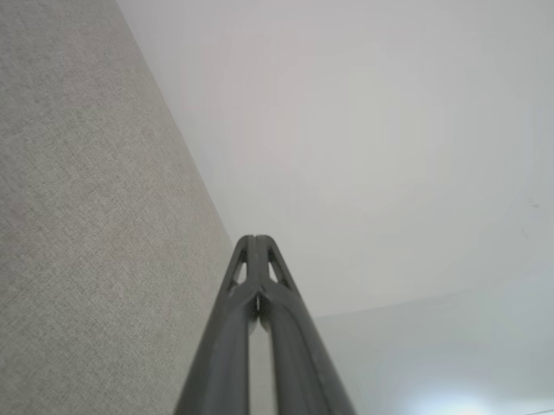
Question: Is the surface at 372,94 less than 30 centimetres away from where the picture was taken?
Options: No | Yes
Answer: No

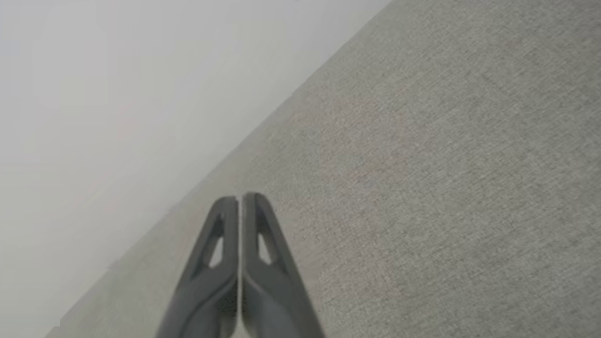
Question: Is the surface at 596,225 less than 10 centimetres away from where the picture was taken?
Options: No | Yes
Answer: No

